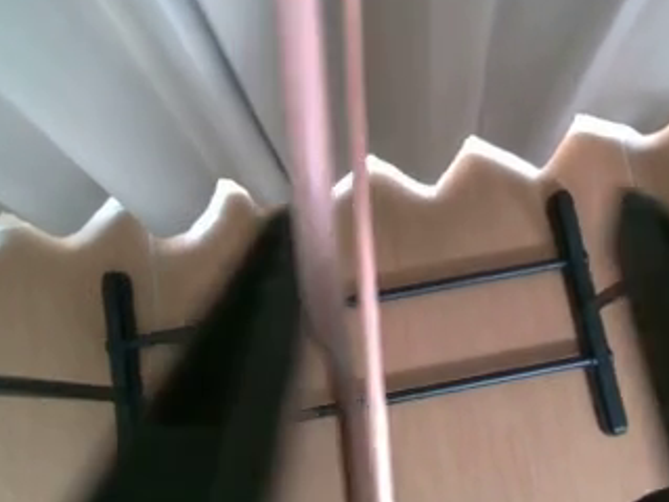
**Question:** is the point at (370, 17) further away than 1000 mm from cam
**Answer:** no

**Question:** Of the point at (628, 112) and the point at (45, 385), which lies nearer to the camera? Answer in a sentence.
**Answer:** Between the point at (45, 385) and the point at (628, 112), the nearer to the camera turns out to be the point at (45, 385).

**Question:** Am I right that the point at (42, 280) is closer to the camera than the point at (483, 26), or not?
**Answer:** no

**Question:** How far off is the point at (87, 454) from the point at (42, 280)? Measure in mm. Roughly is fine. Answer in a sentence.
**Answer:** The distance from the point at (42, 280) to the point at (87, 454) is 304 mm.

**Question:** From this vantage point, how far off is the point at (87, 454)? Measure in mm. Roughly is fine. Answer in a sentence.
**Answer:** The point at (87, 454) sits 1141 mm from the camera.

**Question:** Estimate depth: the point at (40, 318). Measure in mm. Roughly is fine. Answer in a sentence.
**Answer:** The point at (40, 318) lies at roughly 1209 mm from the camera.

